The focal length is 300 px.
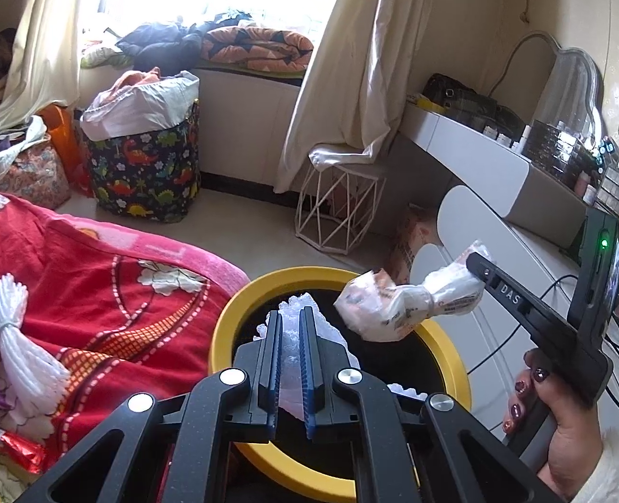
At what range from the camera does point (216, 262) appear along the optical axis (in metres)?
0.380

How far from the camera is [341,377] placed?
0.077m

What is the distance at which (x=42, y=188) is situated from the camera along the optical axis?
2.884 ft

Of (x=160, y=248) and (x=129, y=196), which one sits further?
(x=129, y=196)

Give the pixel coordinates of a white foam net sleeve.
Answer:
[25,343]

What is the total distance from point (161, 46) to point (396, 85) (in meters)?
1.084

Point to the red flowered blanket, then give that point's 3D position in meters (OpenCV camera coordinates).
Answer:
(106, 300), at (-0.204, 0.051, 0.244)

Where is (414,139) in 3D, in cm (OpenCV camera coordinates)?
(41.5, -43.6, 104.5)

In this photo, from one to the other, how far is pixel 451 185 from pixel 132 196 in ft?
5.020

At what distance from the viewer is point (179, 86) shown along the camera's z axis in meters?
0.942

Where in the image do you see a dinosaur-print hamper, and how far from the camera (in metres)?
[144,171], 0.975 metres

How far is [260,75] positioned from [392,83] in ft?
1.979

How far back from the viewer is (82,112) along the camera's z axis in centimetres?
111.2

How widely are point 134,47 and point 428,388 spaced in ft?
5.717

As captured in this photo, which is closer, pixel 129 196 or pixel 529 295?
pixel 529 295

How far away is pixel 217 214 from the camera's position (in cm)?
134.6

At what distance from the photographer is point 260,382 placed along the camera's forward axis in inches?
3.01

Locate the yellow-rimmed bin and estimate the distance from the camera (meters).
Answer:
[446, 343], 0.313 meters

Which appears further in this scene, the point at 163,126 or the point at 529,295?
the point at 163,126

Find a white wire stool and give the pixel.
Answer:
(340, 200)

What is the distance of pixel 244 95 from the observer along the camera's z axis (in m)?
1.227

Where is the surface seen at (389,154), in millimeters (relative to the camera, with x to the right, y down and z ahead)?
(392, -466, 1346)
